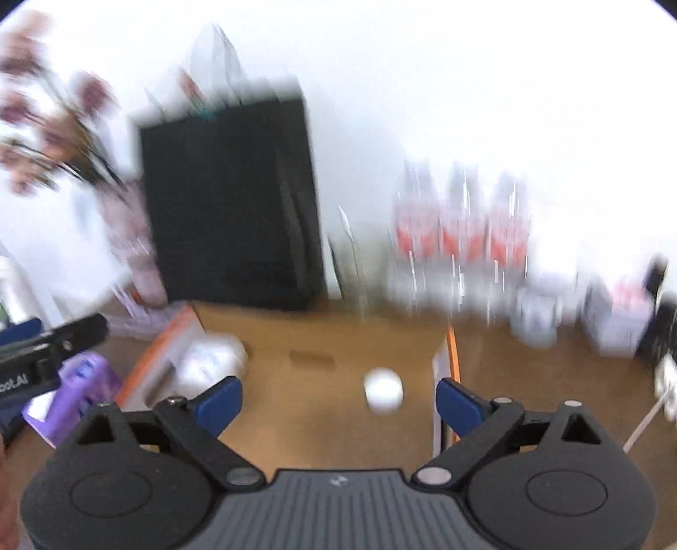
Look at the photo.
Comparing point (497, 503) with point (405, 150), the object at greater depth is point (405, 150).
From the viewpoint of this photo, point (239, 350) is 14.8 in away.
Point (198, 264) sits 18.0 in from the camera.
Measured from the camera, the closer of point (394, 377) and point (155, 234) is point (394, 377).
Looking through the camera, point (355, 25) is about 13.0 in away.
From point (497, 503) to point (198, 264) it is 19.0 in.
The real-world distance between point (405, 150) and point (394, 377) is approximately 11.4 in.
